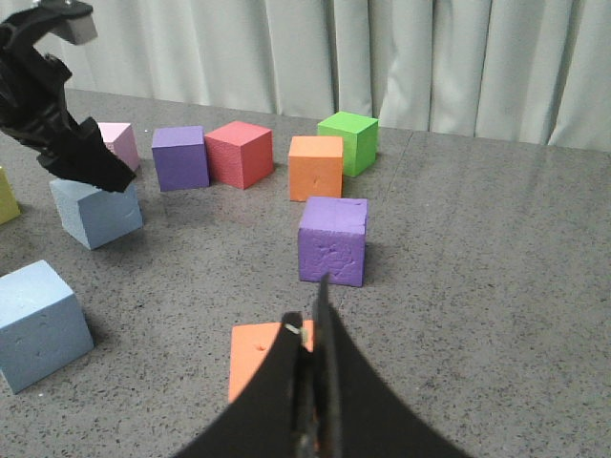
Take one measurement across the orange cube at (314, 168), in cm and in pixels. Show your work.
True size ≈ 6.0 cm
Opposite edges: (289, 168), (342, 168)
Size in pixels = 342 - 289 = 53 px
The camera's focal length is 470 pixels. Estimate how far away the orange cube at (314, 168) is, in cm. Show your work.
Distance = focal length * true size / size in pixels = 470 * 6.0 / 53 = 53.2 cm
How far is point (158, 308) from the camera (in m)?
0.41
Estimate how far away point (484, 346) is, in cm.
37.1
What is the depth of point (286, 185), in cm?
59.8
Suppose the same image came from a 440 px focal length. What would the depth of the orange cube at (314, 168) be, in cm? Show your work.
Distance = focal length * true size / size in pixels = 440 * 6.0 / 53 = 49.8 cm
